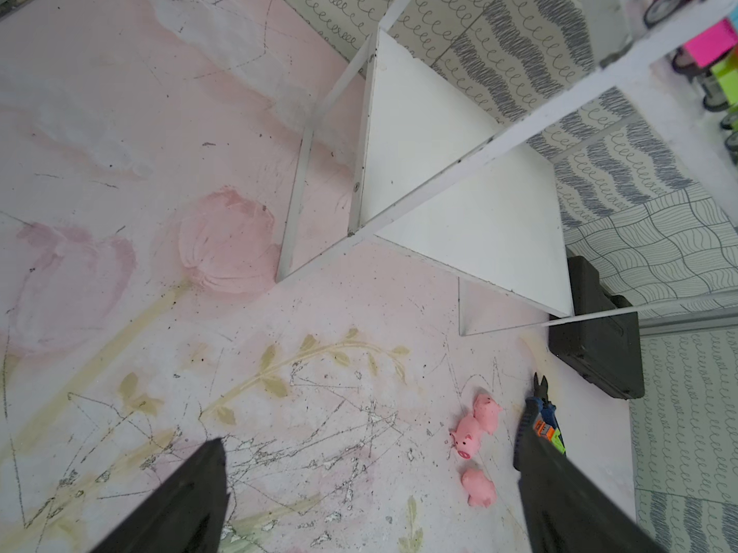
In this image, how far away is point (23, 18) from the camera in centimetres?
30.1

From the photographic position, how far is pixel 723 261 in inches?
25.52

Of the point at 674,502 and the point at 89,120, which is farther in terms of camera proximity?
the point at 674,502

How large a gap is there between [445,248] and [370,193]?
81 millimetres

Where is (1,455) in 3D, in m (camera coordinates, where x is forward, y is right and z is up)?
(0.242, -0.245, -0.112)

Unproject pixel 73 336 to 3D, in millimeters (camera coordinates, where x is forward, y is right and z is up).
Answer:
(276, -228, -43)

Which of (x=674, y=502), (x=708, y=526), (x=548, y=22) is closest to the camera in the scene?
(x=548, y=22)

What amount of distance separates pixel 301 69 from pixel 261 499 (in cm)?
47.1

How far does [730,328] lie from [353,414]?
881mm

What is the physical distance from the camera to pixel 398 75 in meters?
0.32

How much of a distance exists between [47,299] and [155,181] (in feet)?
0.41

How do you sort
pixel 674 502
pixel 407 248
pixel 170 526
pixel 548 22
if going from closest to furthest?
pixel 170 526
pixel 407 248
pixel 548 22
pixel 674 502

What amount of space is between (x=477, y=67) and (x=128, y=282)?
50.1 cm

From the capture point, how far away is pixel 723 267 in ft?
2.16

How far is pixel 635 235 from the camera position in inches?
25.79

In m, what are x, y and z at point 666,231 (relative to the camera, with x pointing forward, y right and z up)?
(0.626, 0.544, 0.078)

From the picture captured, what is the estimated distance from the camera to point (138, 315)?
0.30m

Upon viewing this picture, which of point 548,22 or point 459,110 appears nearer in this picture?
point 459,110

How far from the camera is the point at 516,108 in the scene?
1.726ft

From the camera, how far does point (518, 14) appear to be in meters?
0.43

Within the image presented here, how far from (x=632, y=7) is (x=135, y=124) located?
0.39 metres

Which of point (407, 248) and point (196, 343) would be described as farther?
point (196, 343)

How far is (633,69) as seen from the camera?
11.5 centimetres
